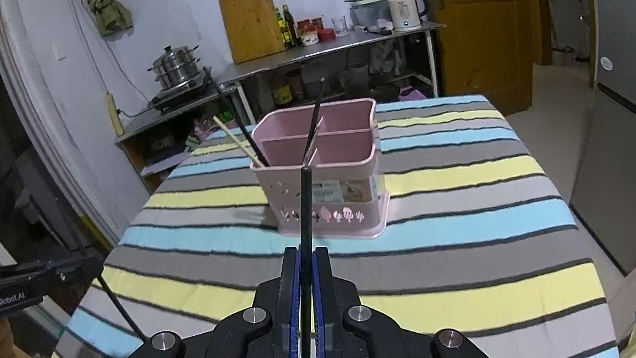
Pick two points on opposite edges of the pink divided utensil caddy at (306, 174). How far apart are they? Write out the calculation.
Real size ≈ 14.2 cm
Edges: (258, 181), (379, 165)
Size in the image = sqrt((379 - 258)^2 + (181 - 165)^2) = 122 px
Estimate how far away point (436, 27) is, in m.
1.21
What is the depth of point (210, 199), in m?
0.52
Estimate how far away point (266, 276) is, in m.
0.34
